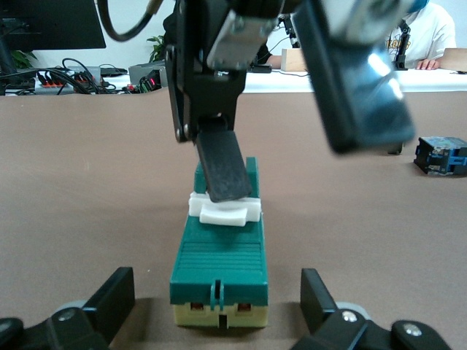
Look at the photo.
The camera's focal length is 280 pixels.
- What is the lateral distance, with direction, from the gripper tips to the white toggle near (224, 210), in centimeters? Answer in JSON. Use signs: + is right.
- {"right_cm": 0.4}
- Which way, up or down in the wrist camera picture, should the jaws move so they point straight at the white toggle near (224, 210)? Answer in JSON.
- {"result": "up"}
